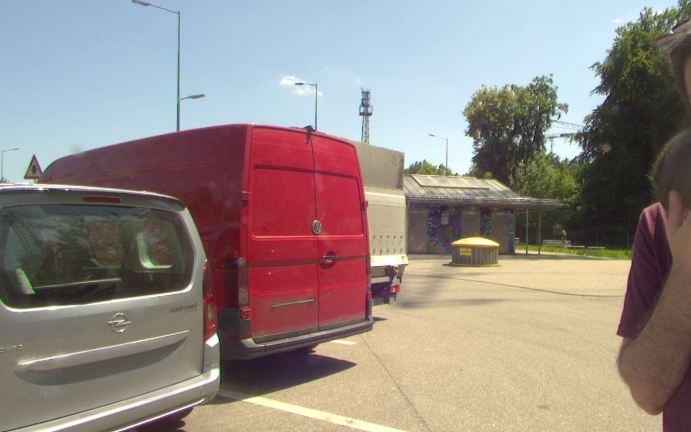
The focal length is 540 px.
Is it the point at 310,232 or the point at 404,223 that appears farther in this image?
the point at 404,223

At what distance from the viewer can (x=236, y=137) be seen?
206 inches

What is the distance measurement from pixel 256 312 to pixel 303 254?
74cm

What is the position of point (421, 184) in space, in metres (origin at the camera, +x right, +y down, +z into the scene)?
(4.31, -1.68, 30.00)

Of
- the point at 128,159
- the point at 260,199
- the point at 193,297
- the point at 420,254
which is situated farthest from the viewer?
the point at 420,254

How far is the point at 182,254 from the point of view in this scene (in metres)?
4.05

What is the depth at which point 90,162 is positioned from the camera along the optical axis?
7.17 meters

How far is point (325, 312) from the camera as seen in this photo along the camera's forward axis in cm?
560

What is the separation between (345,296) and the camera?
5.87m

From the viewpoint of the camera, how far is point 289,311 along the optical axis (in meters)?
5.31

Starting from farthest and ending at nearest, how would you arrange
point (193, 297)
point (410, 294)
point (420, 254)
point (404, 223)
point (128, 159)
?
point (420, 254) → point (410, 294) → point (404, 223) → point (128, 159) → point (193, 297)

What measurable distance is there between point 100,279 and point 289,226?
2.16 metres

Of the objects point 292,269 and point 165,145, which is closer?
point 292,269

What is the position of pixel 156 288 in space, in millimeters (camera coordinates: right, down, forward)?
(-1241, 465, 3689)

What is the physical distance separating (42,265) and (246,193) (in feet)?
6.58

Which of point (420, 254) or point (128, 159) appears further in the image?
point (420, 254)

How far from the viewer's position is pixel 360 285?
6.09 metres

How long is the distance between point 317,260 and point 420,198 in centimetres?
2220

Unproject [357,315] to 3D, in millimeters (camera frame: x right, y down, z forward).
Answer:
(136, 1078, 6010)

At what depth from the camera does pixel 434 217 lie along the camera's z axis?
29125 mm

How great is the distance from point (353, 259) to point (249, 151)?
5.43 feet

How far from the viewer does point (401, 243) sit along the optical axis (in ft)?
30.9

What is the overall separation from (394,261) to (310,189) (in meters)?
3.90
